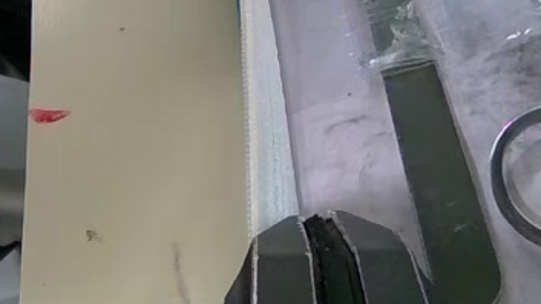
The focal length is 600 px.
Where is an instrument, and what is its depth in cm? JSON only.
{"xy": [460, 249], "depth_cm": 9.7}
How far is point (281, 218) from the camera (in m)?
0.108
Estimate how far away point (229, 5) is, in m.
0.141
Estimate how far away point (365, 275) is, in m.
0.072
